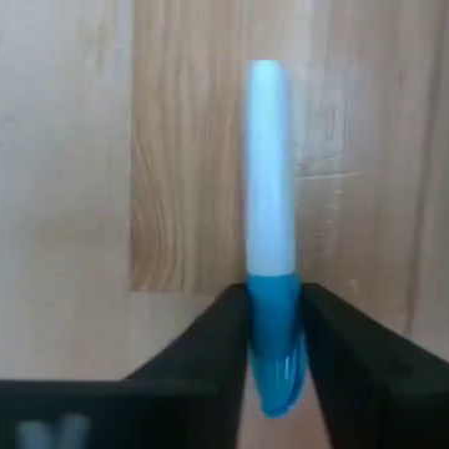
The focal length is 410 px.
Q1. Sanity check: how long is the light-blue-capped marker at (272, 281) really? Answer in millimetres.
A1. 81 mm

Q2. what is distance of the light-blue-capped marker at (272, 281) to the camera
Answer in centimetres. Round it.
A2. 9 cm

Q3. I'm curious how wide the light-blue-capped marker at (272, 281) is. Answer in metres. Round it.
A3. 0.01 m

